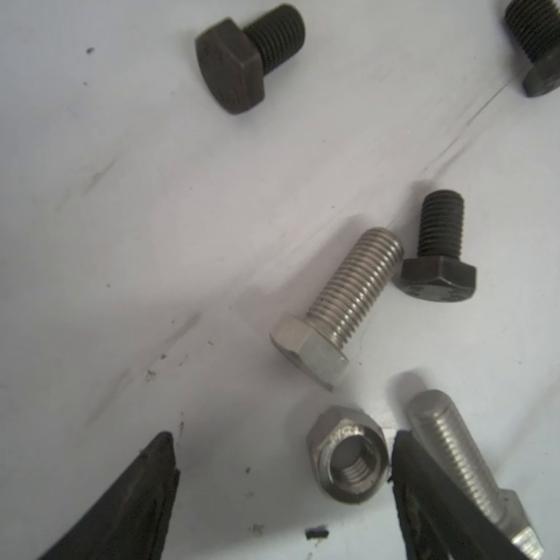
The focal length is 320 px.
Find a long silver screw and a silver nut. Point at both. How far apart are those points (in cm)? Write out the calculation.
Long silver screw: pixel (309, 339), depth ≈ 8.6 cm
Silver nut: pixel (346, 442), depth ≈ 10.4 cm
Offset in the image plane ≈ 3.8 cm
Depth offset = 10.4 - 8.6 = 1.8 cm
Total distance = √(offset in the image plane² + depth offset²) = √(3.8² + 1.8²) = 4.2 cm
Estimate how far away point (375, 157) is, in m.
0.116
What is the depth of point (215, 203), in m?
0.106
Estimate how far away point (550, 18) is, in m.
0.114
